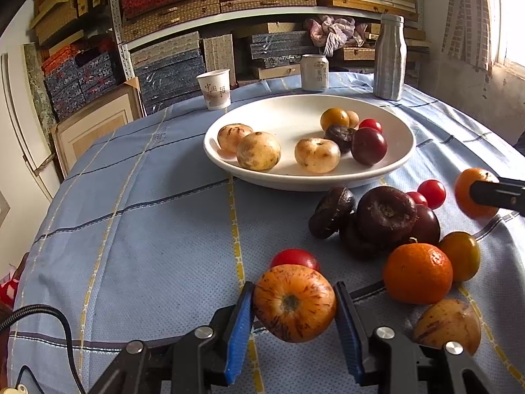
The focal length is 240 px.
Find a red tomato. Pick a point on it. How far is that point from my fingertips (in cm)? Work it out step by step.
Where the fingertips would meet: at (293, 292), depth: about 13.1 cm
Red tomato: at (295, 258), depth: about 14.4 cm
Forward = object depth - fingertip depth = 14.4 - 13.1 = 1.3 cm
Right of the fingertips: about 0.2 cm
Down from the fingertips: about -1.8 cm
Distance = sqrt(forward^2 + right^2 + down^2) = sqrt(1.3^2 + 0.2^2 + (-1.8)^2) = 2.2 cm
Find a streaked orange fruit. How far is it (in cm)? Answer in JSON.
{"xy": [293, 304], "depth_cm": 10.2}
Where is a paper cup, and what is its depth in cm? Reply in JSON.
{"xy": [215, 89], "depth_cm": 40.5}
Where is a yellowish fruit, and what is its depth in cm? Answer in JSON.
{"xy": [448, 325], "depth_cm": 9.8}
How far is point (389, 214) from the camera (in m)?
0.143
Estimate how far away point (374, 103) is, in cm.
41.9
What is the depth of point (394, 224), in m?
0.140
